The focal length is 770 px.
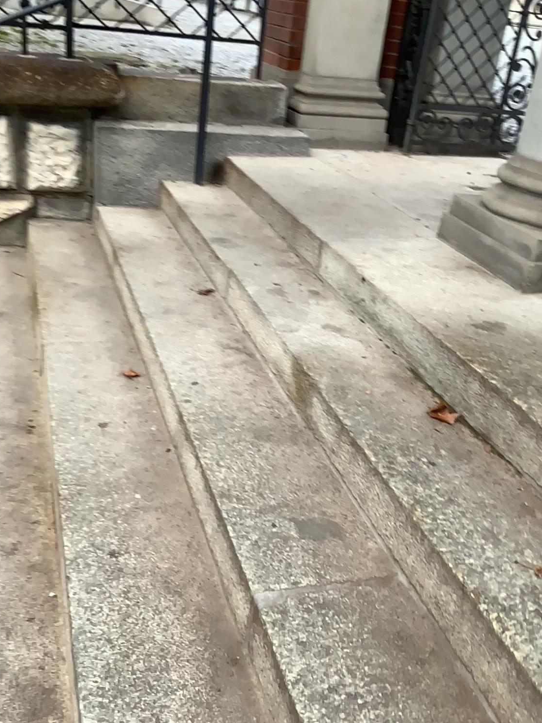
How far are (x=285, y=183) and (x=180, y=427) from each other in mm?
1684

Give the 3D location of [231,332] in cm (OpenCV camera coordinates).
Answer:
(-13, -10, 259)

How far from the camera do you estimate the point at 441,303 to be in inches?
90.2

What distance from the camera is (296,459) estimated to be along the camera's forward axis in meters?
1.95

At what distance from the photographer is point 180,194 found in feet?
11.7

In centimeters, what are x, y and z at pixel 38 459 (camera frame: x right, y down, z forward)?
(-69, 29, 229)

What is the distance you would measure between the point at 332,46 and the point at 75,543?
330 cm

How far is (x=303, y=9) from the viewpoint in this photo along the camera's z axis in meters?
4.18

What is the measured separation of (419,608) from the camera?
4.91 feet

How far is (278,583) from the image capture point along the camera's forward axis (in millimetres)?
1535

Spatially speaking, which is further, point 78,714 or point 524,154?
point 524,154

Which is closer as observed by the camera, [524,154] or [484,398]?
[484,398]

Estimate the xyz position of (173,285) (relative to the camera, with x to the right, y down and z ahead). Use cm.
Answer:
(-38, -29, 296)

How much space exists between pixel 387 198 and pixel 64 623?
234 cm

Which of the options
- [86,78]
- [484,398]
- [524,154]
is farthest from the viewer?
[86,78]

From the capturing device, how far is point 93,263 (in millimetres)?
3444

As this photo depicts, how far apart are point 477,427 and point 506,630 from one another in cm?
65

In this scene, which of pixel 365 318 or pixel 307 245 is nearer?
pixel 365 318

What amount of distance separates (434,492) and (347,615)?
0.33 meters

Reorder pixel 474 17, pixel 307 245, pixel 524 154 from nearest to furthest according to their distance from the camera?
1. pixel 524 154
2. pixel 307 245
3. pixel 474 17

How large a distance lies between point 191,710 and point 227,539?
382 mm

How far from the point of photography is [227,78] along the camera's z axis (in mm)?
4195

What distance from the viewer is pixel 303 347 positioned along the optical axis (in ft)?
7.31
